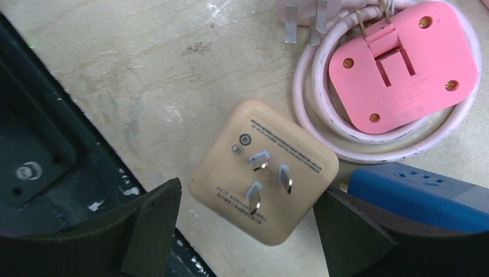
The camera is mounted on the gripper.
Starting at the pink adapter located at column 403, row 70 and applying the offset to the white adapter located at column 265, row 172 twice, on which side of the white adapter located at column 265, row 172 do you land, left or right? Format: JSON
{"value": "left"}
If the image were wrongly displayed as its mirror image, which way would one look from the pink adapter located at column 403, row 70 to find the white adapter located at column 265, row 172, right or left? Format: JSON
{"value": "right"}
